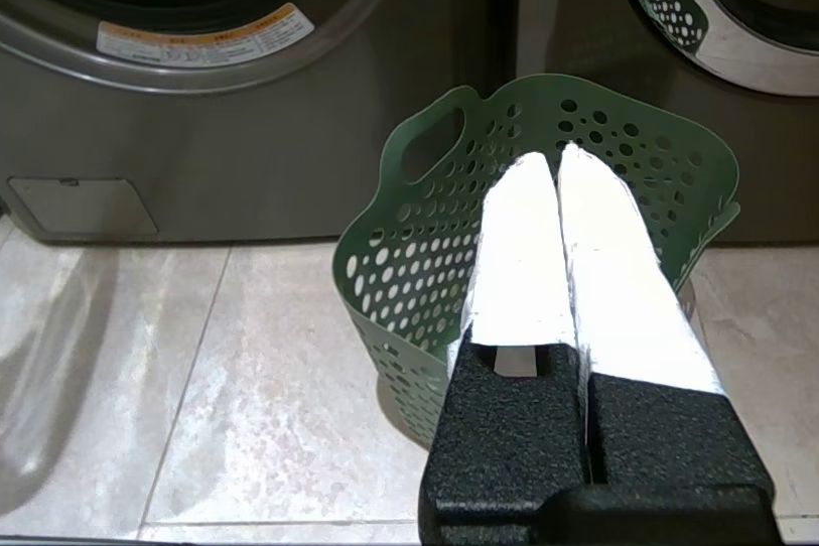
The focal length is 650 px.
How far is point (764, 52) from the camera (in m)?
0.698
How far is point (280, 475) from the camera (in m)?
0.732
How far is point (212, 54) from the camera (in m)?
0.728
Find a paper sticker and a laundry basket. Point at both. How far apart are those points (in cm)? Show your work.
Paper sticker: at (237, 45), depth ≈ 72.6 cm
Laundry basket: at (406, 247), depth ≈ 68.2 cm
Offset in the image plane ≈ 29.5 cm
Depth offset = 72.6 − 68.2 = 4.4 cm
Distance = √(offset in the image plane² + depth offset²) = √(29.5² + 4.4²) = 29.8 cm
